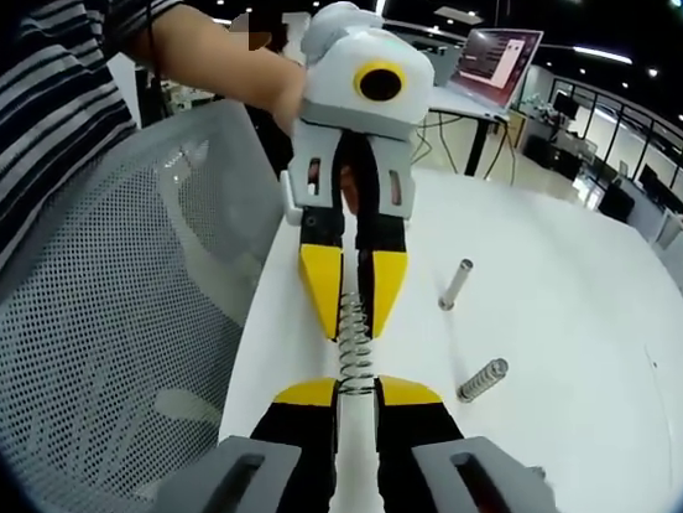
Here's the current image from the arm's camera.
### distance from camera to the spot at pixel <229, 343> (cm)?
I'd say 23.4 centimetres.

### In this picture, how far from the camera is the spot at pixel <303, 236> (cm)?
Estimated at 13.5 centimetres.

### Let me know the depth of the spot at pixel <547, 291>. [cm]
About 26.7 centimetres from the camera.

### What's the camera's distance to the spot at pixel <378, 257> (cm)?
Maybe 14.1 centimetres.

### Give the depth of the spot at pixel <356, 361> relative to the camera. [cm]
It's roughly 12.7 centimetres from the lens.

